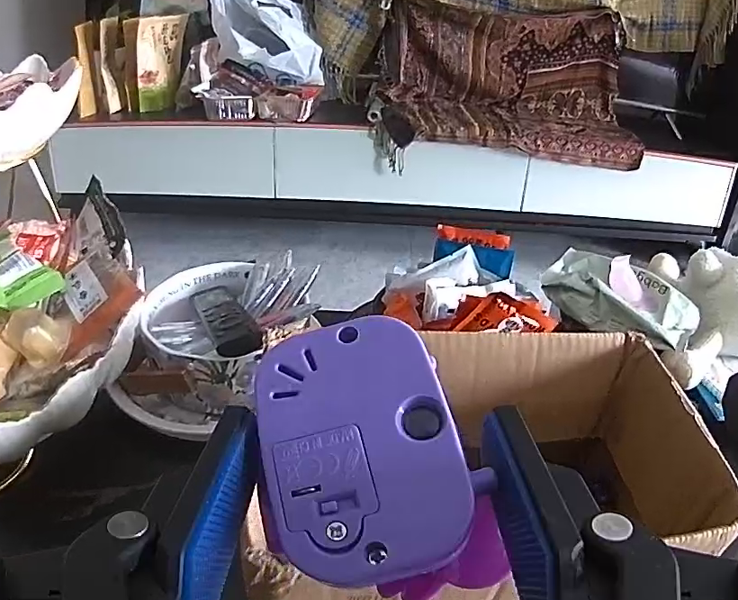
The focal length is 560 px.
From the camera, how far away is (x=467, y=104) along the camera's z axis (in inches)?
57.42

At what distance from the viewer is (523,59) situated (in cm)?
142.5

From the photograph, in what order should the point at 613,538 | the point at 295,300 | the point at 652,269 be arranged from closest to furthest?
1. the point at 613,538
2. the point at 295,300
3. the point at 652,269

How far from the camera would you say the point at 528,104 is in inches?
58.77

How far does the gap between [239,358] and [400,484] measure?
0.333 metres

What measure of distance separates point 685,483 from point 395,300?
0.282 metres

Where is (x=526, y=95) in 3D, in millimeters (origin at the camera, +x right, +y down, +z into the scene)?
(458, -588, 1485)

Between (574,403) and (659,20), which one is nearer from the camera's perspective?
(574,403)

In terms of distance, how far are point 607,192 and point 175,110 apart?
46.92 inches

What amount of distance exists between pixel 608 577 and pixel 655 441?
0.268 m

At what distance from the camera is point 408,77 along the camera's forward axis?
145.6 centimetres

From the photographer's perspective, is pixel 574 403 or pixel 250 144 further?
pixel 250 144

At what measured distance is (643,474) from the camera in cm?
30.2

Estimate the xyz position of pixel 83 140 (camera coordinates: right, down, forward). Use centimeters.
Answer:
(-78.2, -42.7, 133.2)

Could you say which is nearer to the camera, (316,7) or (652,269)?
(652,269)

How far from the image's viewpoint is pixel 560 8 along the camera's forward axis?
4.380ft

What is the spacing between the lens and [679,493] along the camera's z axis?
26.7 cm

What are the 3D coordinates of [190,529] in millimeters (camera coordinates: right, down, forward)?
(-28, 36, 79)

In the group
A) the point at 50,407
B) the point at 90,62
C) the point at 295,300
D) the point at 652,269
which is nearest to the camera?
the point at 50,407

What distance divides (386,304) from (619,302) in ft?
0.677

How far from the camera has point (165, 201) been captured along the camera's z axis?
143.0 centimetres

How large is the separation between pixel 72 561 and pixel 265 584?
15.3cm

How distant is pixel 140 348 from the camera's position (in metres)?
0.462
